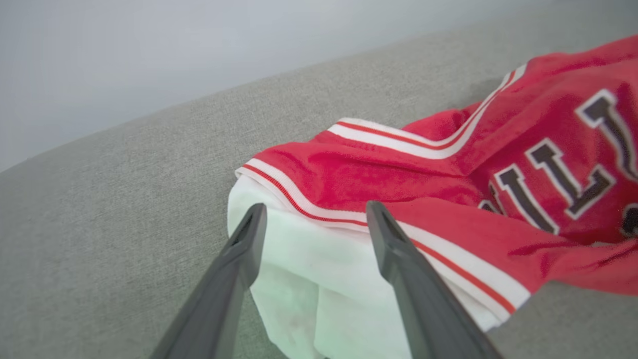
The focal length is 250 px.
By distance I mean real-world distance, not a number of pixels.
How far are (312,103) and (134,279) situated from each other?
20.7 cm

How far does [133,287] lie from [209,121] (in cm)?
15.6

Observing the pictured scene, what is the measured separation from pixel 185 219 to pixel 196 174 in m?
0.041

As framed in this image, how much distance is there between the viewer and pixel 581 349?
0.135 metres

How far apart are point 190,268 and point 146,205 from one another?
0.240ft

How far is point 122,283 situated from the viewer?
177 millimetres

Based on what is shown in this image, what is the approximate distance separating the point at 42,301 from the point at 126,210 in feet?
0.279

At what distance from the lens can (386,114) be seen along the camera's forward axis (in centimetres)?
23.3

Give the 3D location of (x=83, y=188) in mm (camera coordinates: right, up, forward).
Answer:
(-217, -9, 226)

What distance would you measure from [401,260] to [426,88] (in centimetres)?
22.2

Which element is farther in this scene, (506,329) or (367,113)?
(367,113)

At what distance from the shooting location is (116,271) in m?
0.182

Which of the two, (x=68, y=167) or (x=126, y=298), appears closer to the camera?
(x=126, y=298)

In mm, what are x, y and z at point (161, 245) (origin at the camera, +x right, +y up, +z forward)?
(-118, -49, 188)

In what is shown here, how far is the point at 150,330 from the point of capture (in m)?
0.160

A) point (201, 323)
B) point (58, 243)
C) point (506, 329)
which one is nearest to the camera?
point (201, 323)

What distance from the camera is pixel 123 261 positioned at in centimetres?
18.5

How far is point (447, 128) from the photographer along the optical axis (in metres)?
0.214

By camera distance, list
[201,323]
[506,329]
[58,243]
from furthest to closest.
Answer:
[58,243] > [506,329] > [201,323]

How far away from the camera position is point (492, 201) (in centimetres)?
17.8

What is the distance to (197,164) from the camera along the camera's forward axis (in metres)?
0.224

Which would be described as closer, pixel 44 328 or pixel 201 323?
pixel 201 323

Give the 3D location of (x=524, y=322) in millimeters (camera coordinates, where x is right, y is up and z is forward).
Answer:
(119, -83, 143)
